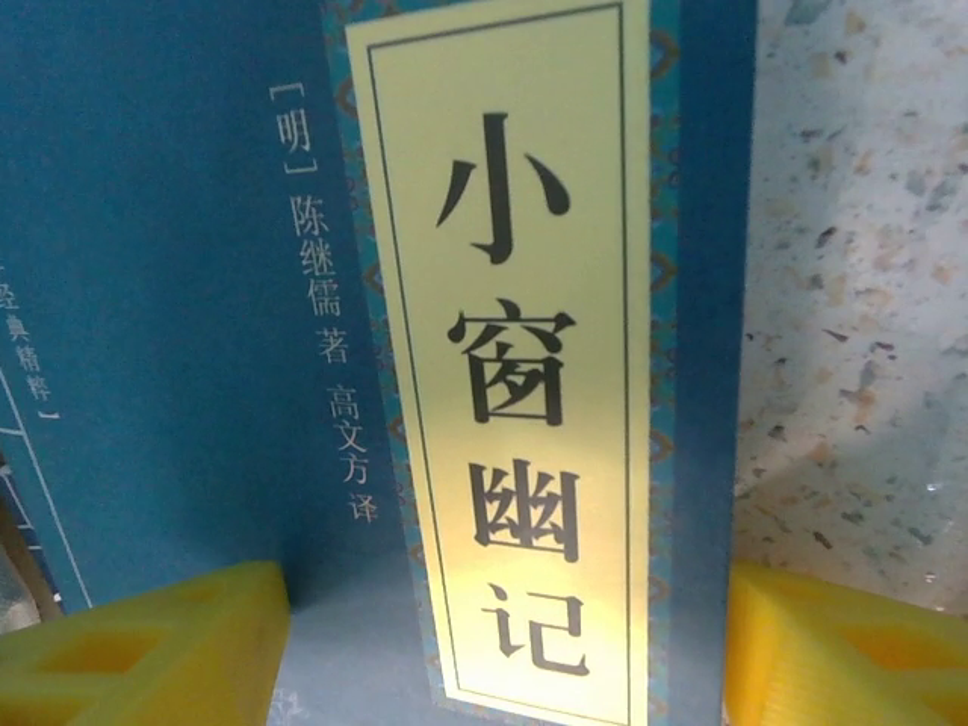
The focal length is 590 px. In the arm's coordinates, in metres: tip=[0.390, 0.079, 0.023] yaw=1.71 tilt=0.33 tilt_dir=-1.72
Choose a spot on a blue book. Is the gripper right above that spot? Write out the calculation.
Blue book: at (371, 279)
Where the gripper would land: (495, 589)
Gap right in the picture: about -0.012 m
Gap up in the picture: about 0.050 m
Picture right, in the arm's axes = (cos(yaw), sin(yaw)) = (cos(1.71), sin(1.71)) = (-0.139, 0.990)
Picture up, in the arm's axes = (-sin(yaw), cos(yaw)) = (-0.990, -0.139)
Move = gap right * picture right + gap up * picture up = -0.012 * (-0.139, 0.990) + 0.050 * (-0.990, -0.139) = (-0.048, -0.019) m
New position = tip + move = (0.390, 0.079) + (-0.048, -0.019) = (0.342, 0.060) m
Length of the move = sqrt((-0.048)^2 + (-0.019)^2) = 0.052 m
Lined up (within 0.02 m)? 0.052 >= 0.02, so no
